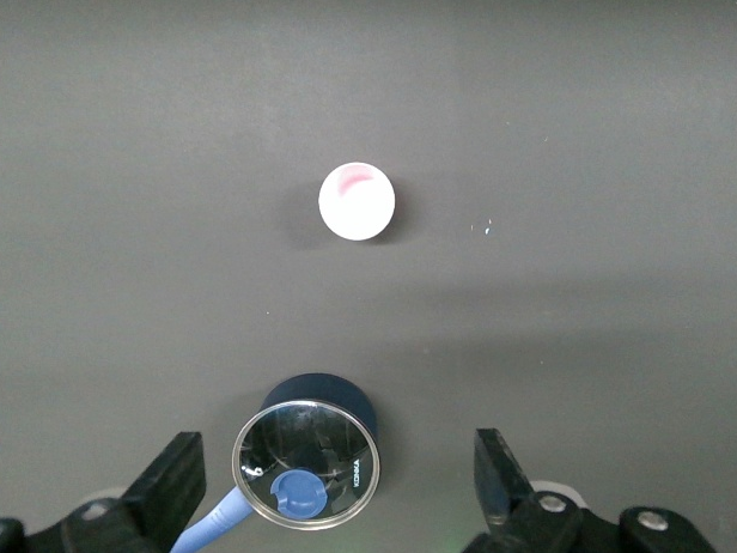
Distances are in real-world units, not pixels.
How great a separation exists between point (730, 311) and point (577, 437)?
0.241 m

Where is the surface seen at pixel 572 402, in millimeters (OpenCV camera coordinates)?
(263, 163, 591)

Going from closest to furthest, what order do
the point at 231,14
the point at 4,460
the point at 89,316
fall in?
the point at 231,14, the point at 89,316, the point at 4,460

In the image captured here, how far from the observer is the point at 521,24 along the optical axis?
50.1 cm

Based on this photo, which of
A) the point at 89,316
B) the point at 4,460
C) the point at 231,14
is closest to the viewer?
the point at 231,14

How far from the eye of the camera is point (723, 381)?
57.7 cm

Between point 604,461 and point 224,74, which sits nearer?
point 224,74

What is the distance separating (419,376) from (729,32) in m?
0.510

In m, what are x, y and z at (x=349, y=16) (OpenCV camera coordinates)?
(-0.020, -0.282, 0.506)

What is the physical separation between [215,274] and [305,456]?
0.243m

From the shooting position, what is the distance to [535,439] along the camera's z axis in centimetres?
60.4

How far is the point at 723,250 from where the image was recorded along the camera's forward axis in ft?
1.782

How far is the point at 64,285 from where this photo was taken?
58.2 centimetres

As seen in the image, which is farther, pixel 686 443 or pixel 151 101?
pixel 686 443

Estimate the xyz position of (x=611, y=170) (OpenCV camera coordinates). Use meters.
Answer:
(0.279, -0.121, 0.529)

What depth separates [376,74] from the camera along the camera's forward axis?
20.37 inches

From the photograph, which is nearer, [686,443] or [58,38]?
[58,38]

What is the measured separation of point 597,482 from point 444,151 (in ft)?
1.585

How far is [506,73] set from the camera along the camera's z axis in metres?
0.512

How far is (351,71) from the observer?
51.8cm

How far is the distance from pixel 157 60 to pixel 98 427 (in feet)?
1.568

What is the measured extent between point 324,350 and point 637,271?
0.392 meters

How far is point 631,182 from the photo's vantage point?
0.531 meters
